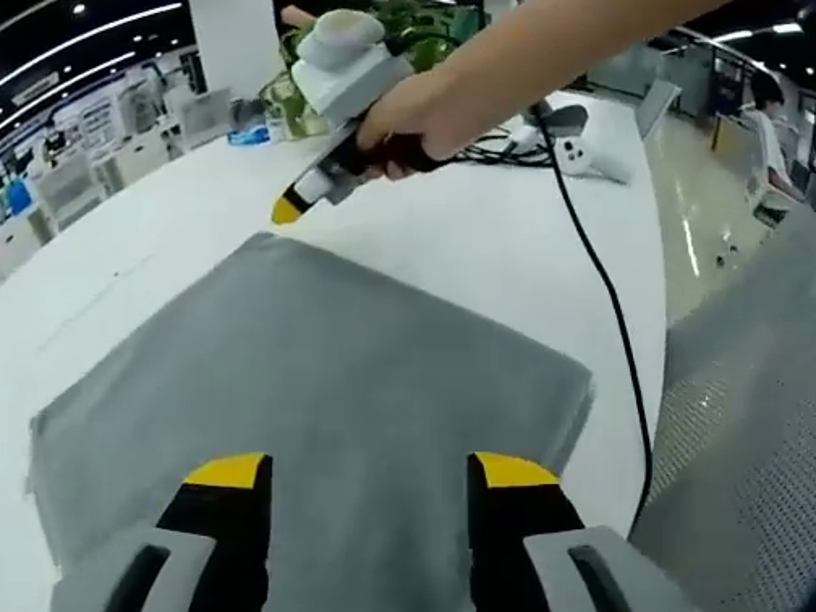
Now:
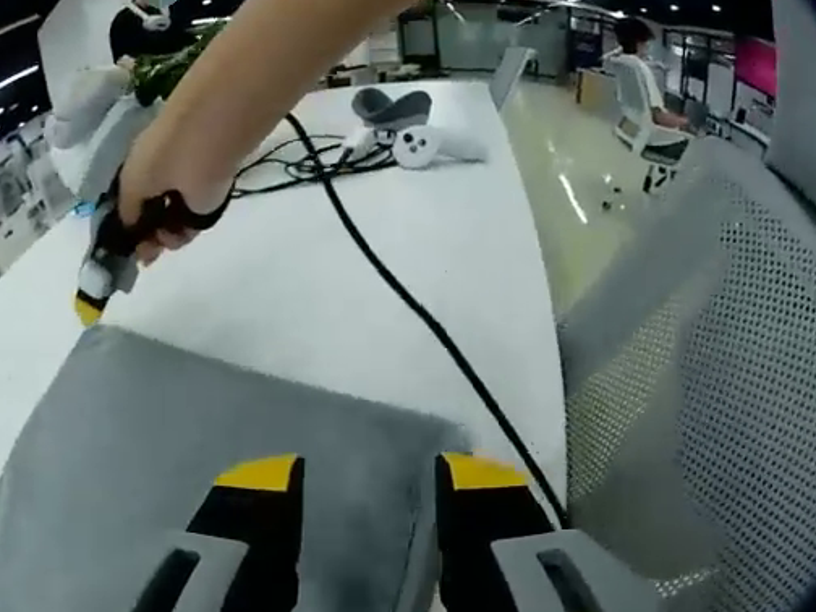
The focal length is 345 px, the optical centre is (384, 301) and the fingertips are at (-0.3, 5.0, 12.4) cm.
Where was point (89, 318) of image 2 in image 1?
[286, 218]
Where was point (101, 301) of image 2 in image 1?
[307, 206]
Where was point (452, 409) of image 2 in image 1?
[589, 360]
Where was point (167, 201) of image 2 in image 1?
[411, 140]
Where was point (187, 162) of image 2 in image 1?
[443, 114]
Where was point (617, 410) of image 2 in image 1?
[699, 417]
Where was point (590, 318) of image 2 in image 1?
[691, 331]
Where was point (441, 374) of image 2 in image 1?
[589, 329]
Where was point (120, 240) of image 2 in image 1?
[353, 159]
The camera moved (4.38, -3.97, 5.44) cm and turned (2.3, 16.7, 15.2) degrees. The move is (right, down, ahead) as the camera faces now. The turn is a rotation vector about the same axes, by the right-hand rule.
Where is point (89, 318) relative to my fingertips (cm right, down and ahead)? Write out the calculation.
Same point in image 1: (286, 218)
Lens distortion: too large to triangulate
Depth: about 20.2 cm
Right of the camera: about -23.8 cm
Down from the camera: about 1.3 cm
From the fingertips = (right, down, depth) - fingertips = (-23.8, 1.3, 20.2) - (-0.3, 5.0, 12.4) = (-23.5, -3.7, 7.8) cm
Is that point where the fingertips would close? no
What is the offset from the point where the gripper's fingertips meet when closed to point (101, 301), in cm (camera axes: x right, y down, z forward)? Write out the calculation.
Same point in image 1: (307, 206)
Lens distortion: too large to triangulate
Depth: about 19.4 cm
Right of the camera: about -21.3 cm
Down from the camera: about 0.0 cm
From the fingertips = (right, down, depth) - fingertips = (-21.3, 0.0, 19.4) - (-0.3, 5.0, 12.4) = (-21.0, -5.0, 7.0) cm
Is that point where the fingertips would close? no
